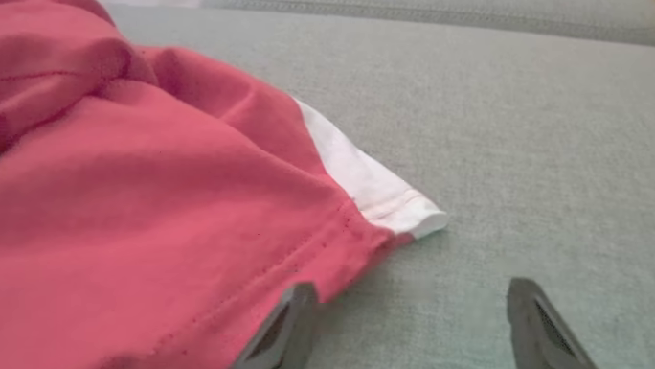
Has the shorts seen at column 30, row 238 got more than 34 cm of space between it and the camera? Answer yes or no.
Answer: no
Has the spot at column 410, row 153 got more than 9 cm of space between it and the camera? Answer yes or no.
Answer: yes
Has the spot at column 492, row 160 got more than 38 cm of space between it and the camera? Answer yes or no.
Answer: no
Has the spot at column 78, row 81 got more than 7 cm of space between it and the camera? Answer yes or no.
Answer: yes
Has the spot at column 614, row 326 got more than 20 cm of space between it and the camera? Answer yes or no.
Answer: no
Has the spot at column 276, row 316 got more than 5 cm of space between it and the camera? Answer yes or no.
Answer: yes
